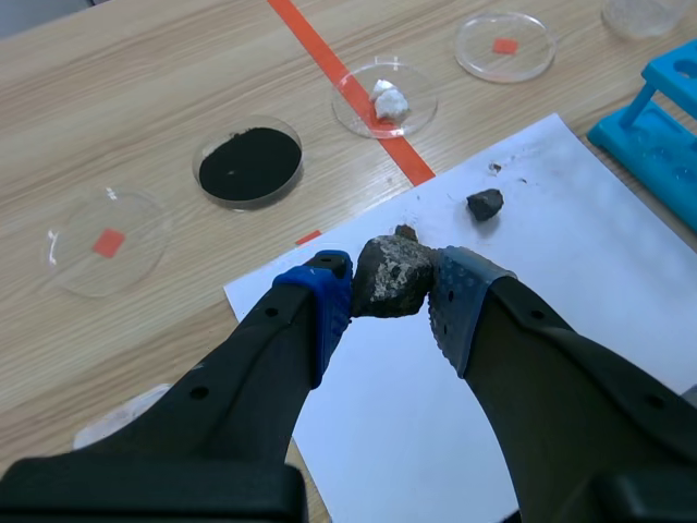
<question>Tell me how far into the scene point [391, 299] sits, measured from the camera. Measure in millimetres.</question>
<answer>Approximately 122 millimetres</answer>
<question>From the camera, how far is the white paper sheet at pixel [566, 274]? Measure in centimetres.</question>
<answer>Approximately 29.1 centimetres</answer>
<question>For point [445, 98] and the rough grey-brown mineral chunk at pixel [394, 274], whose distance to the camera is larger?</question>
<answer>Point [445, 98]</answer>
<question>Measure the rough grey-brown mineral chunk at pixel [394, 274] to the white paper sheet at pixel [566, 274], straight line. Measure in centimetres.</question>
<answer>Approximately 21.6 centimetres</answer>
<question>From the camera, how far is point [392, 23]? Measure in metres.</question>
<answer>Approximately 0.417 metres</answer>
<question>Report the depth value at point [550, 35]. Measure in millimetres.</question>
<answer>Approximately 397 millimetres</answer>
